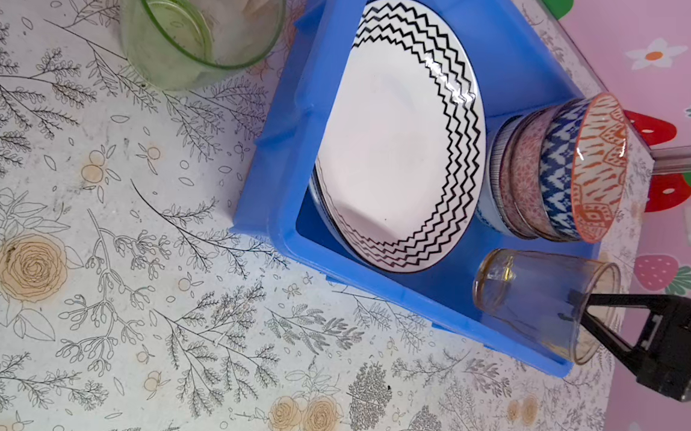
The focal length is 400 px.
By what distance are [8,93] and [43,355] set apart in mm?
150

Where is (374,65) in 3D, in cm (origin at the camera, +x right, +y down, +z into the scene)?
(2.1, -11.9, 36.2)

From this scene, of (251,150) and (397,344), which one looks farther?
(397,344)

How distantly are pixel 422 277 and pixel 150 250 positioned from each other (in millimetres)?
276

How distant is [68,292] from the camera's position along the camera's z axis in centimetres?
23.0

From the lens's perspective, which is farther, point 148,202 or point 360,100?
point 360,100

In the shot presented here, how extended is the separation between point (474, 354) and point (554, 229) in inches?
7.43

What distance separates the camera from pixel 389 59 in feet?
1.22

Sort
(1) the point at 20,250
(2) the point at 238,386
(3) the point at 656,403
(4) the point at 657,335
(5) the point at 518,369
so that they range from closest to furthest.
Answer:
(1) the point at 20,250, (2) the point at 238,386, (4) the point at 657,335, (5) the point at 518,369, (3) the point at 656,403

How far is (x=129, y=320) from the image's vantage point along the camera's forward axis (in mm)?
253

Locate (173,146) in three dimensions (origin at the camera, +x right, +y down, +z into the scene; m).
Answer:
(-0.124, -0.046, 0.274)

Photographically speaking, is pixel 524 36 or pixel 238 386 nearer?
pixel 238 386

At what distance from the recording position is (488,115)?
0.48m

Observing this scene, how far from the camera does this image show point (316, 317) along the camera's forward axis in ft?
1.17

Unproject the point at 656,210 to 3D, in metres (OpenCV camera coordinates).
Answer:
(0.574, -0.004, 0.882)

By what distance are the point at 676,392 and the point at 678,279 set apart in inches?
23.42

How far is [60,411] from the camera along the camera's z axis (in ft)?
0.74

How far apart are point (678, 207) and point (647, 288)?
151mm

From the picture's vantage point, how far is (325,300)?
0.36 m

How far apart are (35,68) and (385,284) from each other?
25.1 cm

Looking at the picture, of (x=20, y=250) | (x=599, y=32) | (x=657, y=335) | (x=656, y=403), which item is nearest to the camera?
(x=20, y=250)

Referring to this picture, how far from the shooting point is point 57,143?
227 mm

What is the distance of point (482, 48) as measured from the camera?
39.6cm
